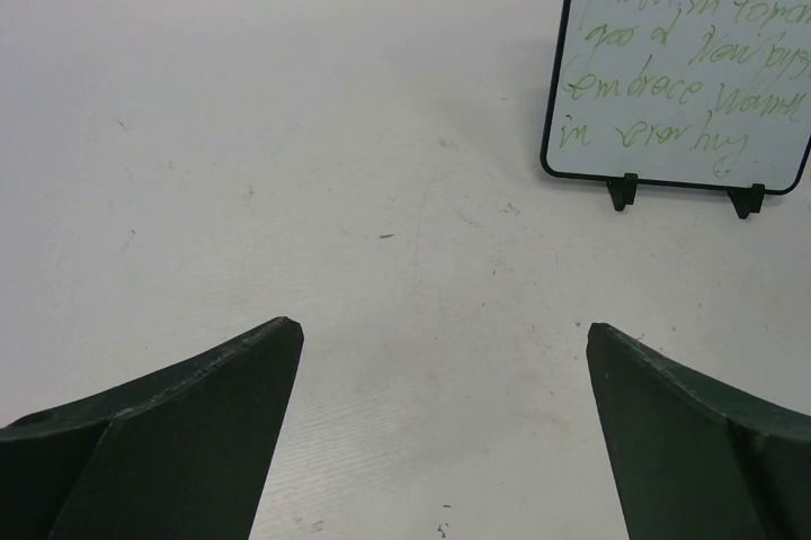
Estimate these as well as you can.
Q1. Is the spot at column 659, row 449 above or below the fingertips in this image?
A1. below

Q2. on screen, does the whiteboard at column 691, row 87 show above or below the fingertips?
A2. above

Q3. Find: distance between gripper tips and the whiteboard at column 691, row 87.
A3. 43.9 centimetres

